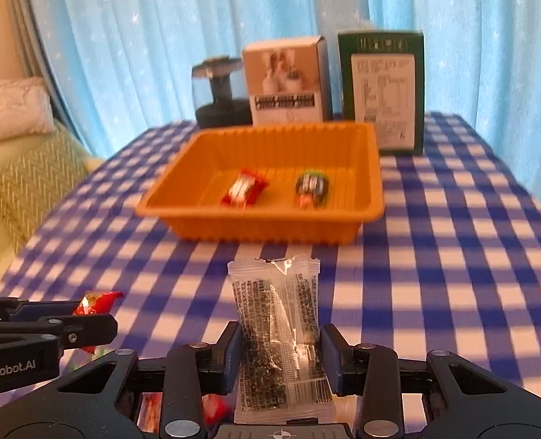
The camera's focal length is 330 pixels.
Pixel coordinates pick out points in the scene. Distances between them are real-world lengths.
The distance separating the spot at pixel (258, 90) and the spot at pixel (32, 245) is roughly 0.481 m.
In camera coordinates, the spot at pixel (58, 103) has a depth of 1.292 m.
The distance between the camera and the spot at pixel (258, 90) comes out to 0.588 m.
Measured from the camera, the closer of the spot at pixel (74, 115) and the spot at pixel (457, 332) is the spot at pixel (457, 332).
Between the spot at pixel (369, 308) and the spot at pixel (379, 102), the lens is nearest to the spot at pixel (369, 308).
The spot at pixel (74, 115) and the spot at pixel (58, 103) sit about 0.110 m from each other.
